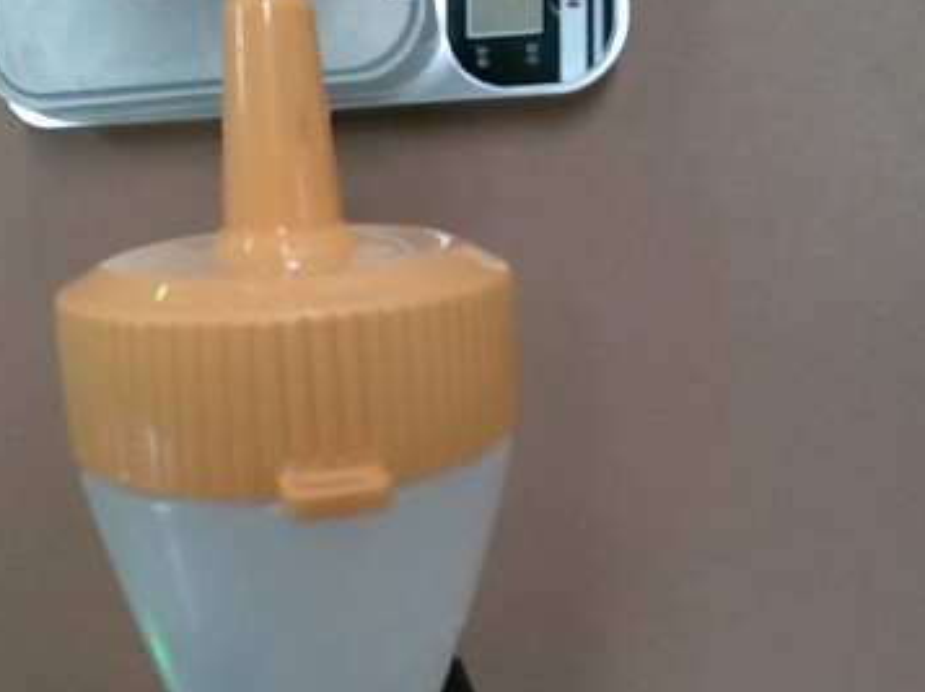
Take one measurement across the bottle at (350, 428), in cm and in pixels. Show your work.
Actual span ≈ 4.9 cm
Endpoints: (71, 428), (511, 428)
Span in the image = 511 - 71 = 440 px
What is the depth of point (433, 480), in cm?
10.8
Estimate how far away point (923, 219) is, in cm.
27.8
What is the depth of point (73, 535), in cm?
35.8
